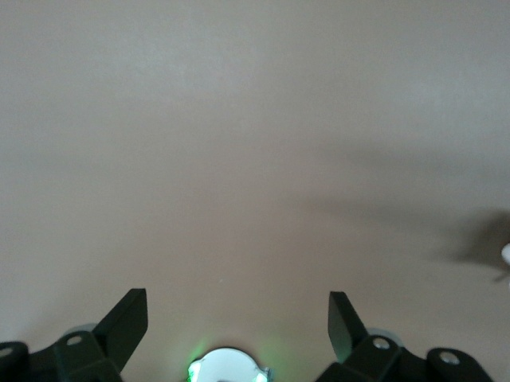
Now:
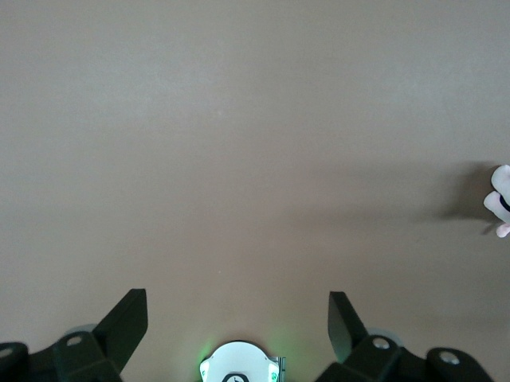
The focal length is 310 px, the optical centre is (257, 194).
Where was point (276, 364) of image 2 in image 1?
[265, 374]
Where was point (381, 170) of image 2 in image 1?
[400, 204]
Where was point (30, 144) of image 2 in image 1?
[42, 129]
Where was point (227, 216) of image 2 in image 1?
[235, 228]
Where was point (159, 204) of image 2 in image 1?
[167, 207]
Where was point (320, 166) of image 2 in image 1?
[338, 192]
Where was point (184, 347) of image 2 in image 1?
[176, 346]
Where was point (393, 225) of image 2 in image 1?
[403, 260]
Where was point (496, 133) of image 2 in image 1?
out of view
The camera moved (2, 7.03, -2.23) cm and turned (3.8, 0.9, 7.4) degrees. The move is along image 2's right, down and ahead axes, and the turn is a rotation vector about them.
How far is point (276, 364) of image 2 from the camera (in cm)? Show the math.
Match in image 1: (265, 374)
Lens distortion: small
Corrected for the turn = (265, 374) rotated by (-3.8, -0.9, -7.4) degrees = (286, 400)
Disparity in y = 400 - 364 = 36 px
Pixels from centre = 400 - 194 = 206 px
Depth = (focal length * move down - pixels from centre * move ahead) / disparity = (310 * 7.03 - 206 * (-2.23)) / 36 = (2179.3 - (-459.38)) / 36 = 2638.68 / 36 = 73.3 cm
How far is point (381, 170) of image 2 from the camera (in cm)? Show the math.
Match in image 1: (400, 204)
Lens distortion: small
Corrected for the turn = (400, 204) rotated by (-3.8, -0.9, -7.4) degrees = (396, 206)
Disparity in y = 206 - 170 = 36 px
Pixels from centre = 206 - 194 = 12 px
Depth = (focal length * move down - pixels from centre * move ahead) / disparity = (310 * 7.03 - 12 * (-2.23)) / 36 = (2179.3 - (-26.76)) / 36 = 2206.06 / 36 = 61.3 cm
